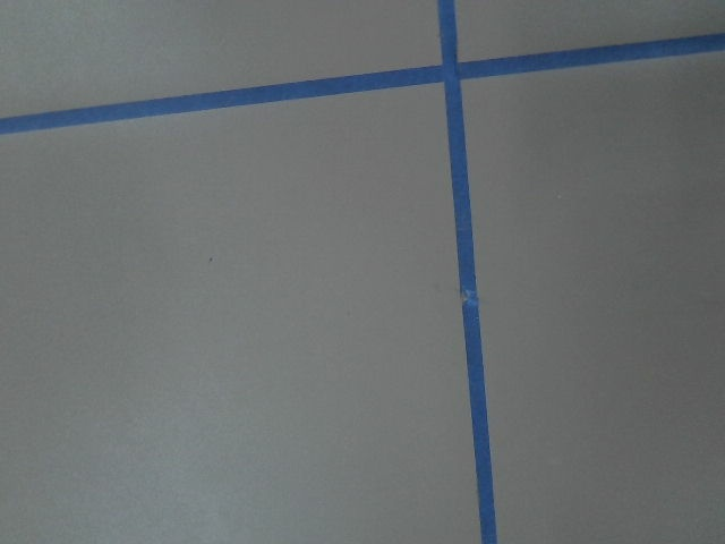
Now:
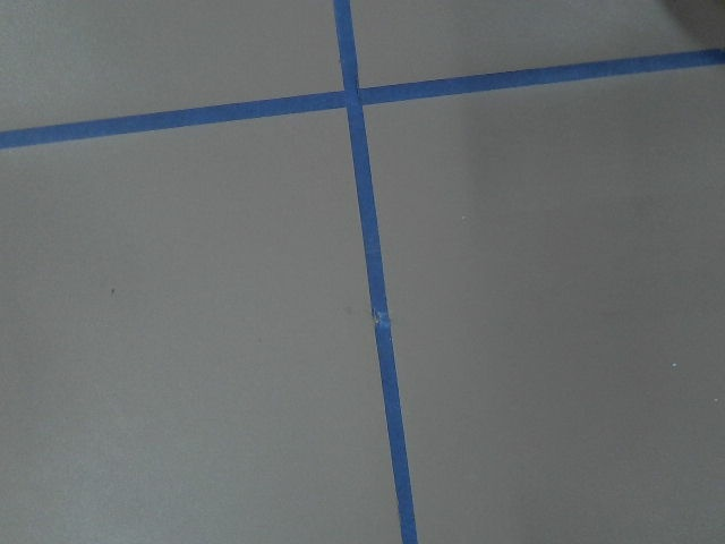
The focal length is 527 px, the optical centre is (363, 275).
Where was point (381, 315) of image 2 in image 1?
[469, 293]
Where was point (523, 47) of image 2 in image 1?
[633, 19]
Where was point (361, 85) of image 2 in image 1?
[460, 59]
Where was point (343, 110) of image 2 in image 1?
[441, 85]
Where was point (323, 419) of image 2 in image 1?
[407, 394]
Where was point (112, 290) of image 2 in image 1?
[210, 258]
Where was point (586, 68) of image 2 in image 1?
[699, 42]
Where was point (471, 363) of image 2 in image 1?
[561, 346]
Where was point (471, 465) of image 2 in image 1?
[555, 449]
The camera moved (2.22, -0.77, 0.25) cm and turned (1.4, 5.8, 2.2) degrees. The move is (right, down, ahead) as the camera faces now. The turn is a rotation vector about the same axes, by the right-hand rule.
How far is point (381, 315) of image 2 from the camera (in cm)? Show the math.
In image 1: (469, 293)
Lens distortion: small
Without the rotation = (469, 293) rotated by (-1.4, -5.8, -2.2) degrees = (415, 303)
Parallax in x = 415 - 381 = 34 px
Pixels from centre = 415 - 363 = 52 px
Depth = (focal length * move right - pixels from centre * move ahead) / parallax = (527 * 2.22 - 52 * 0.25) / 34 = (1169.94 - 13) / 34 = 1156.94 / 34 = 34.0 cm
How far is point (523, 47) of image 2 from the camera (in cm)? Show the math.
In image 1: (633, 19)
Lens distortion: small
Without the rotation = (633, 19) rotated by (-1.4, -5.8, -2.2) degrees = (557, 37)
Parallax in x = 557 - 523 = 34 px
Pixels from centre = 557 - 363 = 194 px
Depth = (focal length * move right - pixels from centre * move ahead) / parallax = (527 * 2.22 - 194 * 0.25) / 34 = (1169.94 - 48.5) / 34 = 1121.44 / 34 = 33.0 cm
